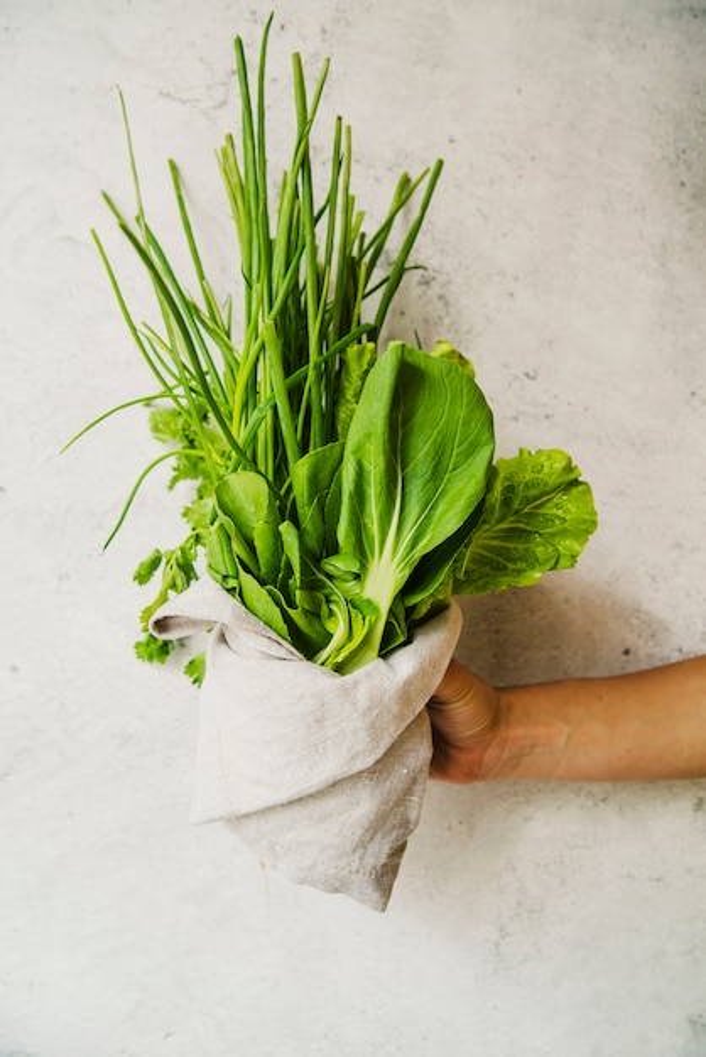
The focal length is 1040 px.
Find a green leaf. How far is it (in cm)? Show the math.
Pixel: (409, 468)
Endpoints: (355, 661), (439, 357)
Span in pixels = √((439 − 355)² + (661 − 357)²) = 315 px
Physical span ≈ 17.8 cm
Distance from the camera = focal length × physical span ÷ span in pixels = 1040 × 17.8 ÷ 315 = 58.8 cm
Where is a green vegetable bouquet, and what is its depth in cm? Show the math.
Pixel: (325, 505)
Endpoints: (271, 19), (358, 897)
Span in pixels = √((358 − 271)² + (897 − 19)²) = 882 px
Physical span ≈ 54.1 cm
Distance from the camera = focal length × physical span ÷ span in pixels = 1040 × 54.1 ÷ 882 = 63.8 cm
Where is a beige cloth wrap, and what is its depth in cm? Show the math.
Pixel: (311, 743)
Endpoints: (193, 585), (399, 865)
Span in pixels = √((399 − 193)² + (865 − 585)²) = 348 px
Physical span ≈ 21.3 cm
Distance from the camera = focal length × physical span ÷ span in pixels = 1040 × 21.3 ÷ 348 = 63.7 cm
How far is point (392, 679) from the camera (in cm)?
63.0
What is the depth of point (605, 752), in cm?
81.6
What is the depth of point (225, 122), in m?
0.773
